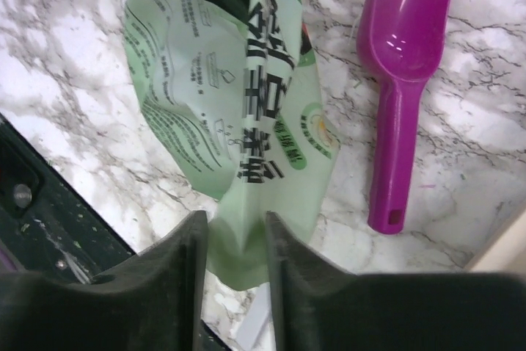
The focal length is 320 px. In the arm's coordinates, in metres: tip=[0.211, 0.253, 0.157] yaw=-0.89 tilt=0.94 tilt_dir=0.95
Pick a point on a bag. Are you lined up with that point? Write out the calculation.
Bag: at (221, 55)
Where the gripper would land if it went straight down: (236, 218)
Gap right in the image ~ -0.023 m
Gap up in the image ~ 0.094 m
Image right, in the arm's axes = (cos(yaw), sin(yaw)) = (cos(-0.89), sin(-0.89)) = (0.629, -0.777)
Image up, in the arm's axes = (-sin(yaw), cos(yaw)) = (0.777, 0.629)
Move = gap right * image right + gap up * image up = -0.023 * (0.629, -0.777) + 0.094 * (0.777, 0.629) = (0.059, 0.077) m
Target = tip + move = (0.211, 0.253) + (0.059, 0.077) = (0.270, 0.330) m
Length of the move = sqrt(0.059**2 + 0.077**2) = 0.097 m
Lined up (within 0.02 m)? 0.097 >= 0.02, so no
